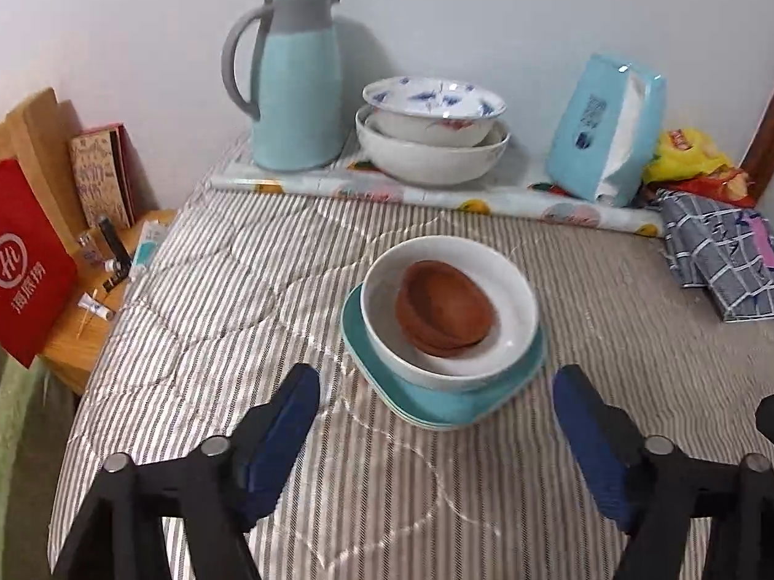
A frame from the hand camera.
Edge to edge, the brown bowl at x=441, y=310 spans 7 cm.
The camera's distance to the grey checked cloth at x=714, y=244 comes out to 38 cm.
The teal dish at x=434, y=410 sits 24 cm from the camera.
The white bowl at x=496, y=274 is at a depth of 29 cm.
